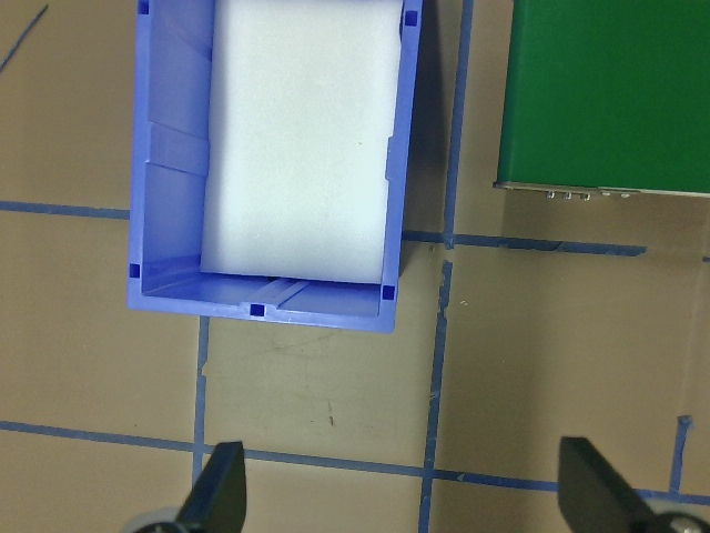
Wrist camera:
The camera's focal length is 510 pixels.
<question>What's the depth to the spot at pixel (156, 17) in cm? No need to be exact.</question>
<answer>around 38 centimetres</answer>
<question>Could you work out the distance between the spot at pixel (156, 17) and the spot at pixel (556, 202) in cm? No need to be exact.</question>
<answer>around 37 centimetres</answer>
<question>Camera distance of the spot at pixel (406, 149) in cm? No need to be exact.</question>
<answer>around 36 centimetres</answer>
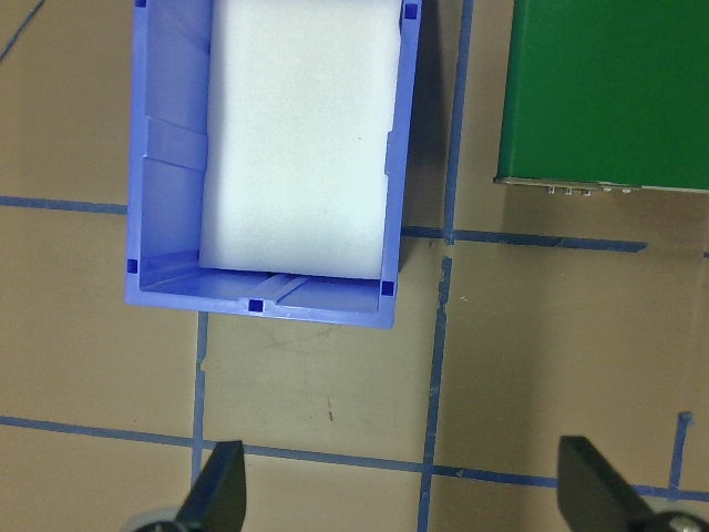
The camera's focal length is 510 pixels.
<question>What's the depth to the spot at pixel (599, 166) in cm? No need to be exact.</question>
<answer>around 41 centimetres</answer>
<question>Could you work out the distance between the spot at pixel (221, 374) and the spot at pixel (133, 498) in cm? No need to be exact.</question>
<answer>around 18 centimetres</answer>
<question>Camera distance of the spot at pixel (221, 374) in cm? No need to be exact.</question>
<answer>around 53 centimetres</answer>
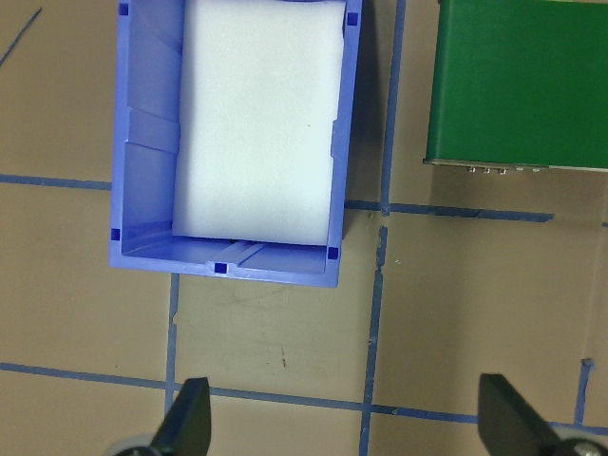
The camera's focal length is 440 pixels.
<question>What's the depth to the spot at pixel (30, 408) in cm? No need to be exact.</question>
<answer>around 57 centimetres</answer>
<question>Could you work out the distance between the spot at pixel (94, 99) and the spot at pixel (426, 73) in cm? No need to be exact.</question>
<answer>around 38 centimetres</answer>
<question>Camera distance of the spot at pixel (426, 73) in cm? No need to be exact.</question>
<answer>around 48 centimetres</answer>
